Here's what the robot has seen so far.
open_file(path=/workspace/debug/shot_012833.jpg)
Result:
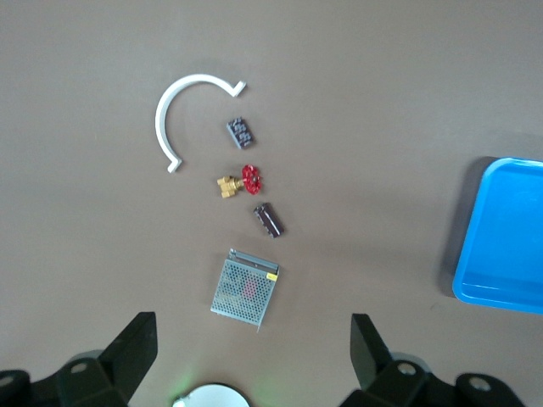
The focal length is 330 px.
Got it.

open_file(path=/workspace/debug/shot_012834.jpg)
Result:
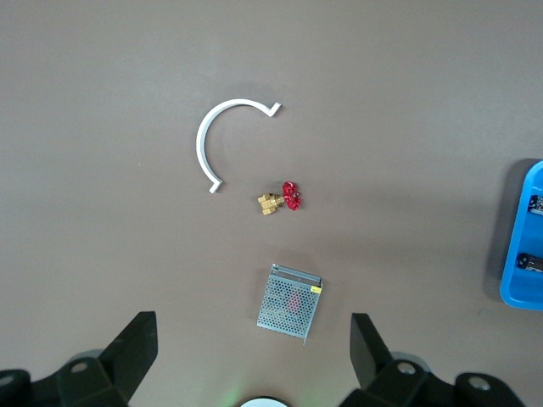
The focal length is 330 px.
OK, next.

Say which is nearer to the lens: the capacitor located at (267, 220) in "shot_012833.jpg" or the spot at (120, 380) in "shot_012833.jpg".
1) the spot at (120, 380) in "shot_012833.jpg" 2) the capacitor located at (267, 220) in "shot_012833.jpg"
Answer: 1
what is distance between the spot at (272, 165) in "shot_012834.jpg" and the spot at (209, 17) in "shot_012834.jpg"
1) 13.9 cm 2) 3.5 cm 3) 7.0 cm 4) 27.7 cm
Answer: 4
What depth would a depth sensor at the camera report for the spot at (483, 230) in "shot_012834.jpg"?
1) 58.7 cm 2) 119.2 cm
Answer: 1
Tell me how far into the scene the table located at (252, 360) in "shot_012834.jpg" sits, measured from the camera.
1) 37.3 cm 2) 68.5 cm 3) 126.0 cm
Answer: 2
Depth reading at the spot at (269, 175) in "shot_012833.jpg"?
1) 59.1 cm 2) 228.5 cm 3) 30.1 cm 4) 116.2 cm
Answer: 1
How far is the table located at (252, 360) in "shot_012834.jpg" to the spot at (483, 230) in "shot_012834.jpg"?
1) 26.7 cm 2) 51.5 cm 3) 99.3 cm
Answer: 2
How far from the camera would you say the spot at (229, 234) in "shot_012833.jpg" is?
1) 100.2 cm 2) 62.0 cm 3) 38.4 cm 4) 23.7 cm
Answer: 2
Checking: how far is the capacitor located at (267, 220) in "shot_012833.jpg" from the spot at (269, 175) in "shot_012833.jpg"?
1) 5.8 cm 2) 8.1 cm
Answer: 2
